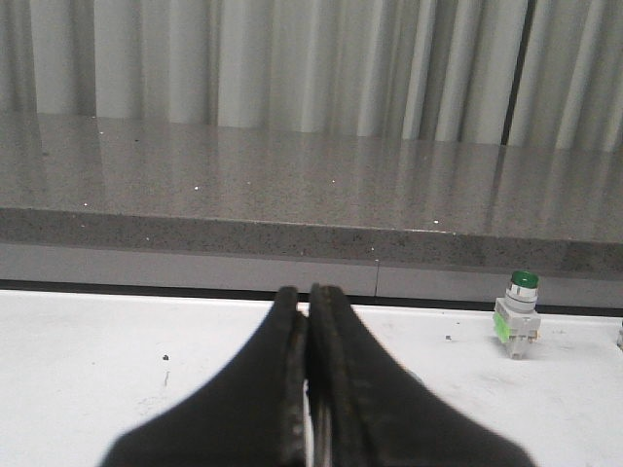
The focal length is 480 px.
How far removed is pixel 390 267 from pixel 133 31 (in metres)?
0.835

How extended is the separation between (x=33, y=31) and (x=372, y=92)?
2.417 ft

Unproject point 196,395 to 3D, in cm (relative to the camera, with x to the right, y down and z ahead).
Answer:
(-1.7, 2.6, 6.8)

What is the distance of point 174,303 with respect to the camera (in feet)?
1.717

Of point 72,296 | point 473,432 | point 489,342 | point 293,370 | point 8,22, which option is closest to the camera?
point 473,432

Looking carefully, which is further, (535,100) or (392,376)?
(535,100)

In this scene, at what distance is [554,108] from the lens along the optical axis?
1.126 metres

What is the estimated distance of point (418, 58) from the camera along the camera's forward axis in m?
1.067

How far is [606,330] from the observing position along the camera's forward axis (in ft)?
1.740

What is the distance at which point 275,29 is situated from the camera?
107.2 centimetres

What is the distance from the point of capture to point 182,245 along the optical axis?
1.707 feet

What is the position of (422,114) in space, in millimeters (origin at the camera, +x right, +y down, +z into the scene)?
(263, -232, 1136)

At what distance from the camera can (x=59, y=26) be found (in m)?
1.027

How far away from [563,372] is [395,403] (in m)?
0.463

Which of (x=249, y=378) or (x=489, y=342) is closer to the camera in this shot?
(x=249, y=378)

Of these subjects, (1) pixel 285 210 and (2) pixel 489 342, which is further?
(1) pixel 285 210

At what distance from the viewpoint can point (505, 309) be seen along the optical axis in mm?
460

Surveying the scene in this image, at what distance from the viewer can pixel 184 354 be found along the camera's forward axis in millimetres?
438

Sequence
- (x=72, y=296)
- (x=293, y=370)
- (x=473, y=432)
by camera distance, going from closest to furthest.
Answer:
(x=473, y=432) → (x=293, y=370) → (x=72, y=296)

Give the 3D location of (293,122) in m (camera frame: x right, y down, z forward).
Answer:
(-0.044, -0.212, 1.125)

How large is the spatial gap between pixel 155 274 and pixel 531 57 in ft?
3.133

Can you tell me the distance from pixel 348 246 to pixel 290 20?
0.712 meters

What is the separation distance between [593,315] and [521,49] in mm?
719
